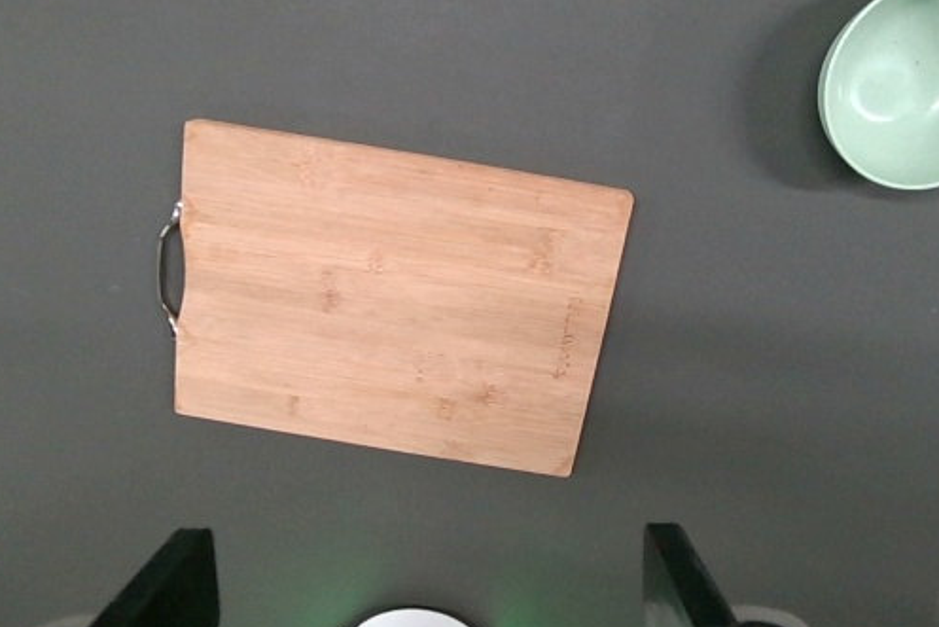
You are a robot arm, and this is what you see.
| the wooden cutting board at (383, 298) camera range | 0.564 metres. |
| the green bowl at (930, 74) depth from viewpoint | 0.508 metres. |
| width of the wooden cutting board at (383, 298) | 0.325 metres. |
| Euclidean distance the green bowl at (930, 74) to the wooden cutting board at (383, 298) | 0.423 metres. |
